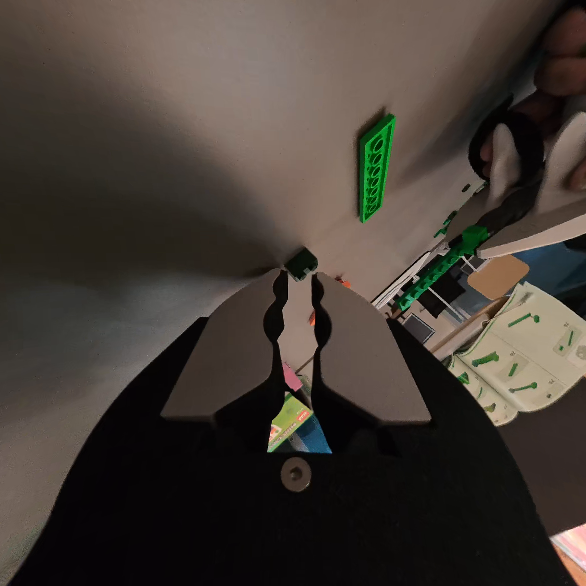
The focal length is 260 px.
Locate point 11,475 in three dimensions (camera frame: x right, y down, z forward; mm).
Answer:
(-124, 81, 118)

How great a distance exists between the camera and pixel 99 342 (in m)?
0.09

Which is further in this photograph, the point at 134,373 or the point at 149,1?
the point at 134,373

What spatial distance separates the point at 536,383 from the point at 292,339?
47.8 centimetres

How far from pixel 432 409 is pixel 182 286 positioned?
9.1cm

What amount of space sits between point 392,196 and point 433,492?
0.17m

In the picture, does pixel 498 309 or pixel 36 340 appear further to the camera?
pixel 498 309

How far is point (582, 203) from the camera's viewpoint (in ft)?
0.44

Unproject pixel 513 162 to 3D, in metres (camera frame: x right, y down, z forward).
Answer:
(0.137, -0.081, 0.159)

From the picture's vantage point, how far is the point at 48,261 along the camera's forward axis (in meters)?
0.06

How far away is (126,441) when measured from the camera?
0.192ft

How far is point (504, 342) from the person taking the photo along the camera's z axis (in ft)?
1.50

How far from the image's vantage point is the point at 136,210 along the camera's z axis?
2.67 inches

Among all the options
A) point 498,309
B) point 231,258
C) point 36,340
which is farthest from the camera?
point 498,309

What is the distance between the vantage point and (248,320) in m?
0.09

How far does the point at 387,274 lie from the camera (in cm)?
39.9

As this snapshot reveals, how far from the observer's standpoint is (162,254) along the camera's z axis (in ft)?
0.28

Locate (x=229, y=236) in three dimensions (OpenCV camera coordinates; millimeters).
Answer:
(-23, -21, 98)

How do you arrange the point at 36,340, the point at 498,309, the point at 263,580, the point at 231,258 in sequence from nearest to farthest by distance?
the point at 263,580, the point at 36,340, the point at 231,258, the point at 498,309

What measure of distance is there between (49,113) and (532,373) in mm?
647

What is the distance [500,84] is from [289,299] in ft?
0.62

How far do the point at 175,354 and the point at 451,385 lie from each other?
0.08 m

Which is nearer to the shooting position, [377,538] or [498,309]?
[377,538]
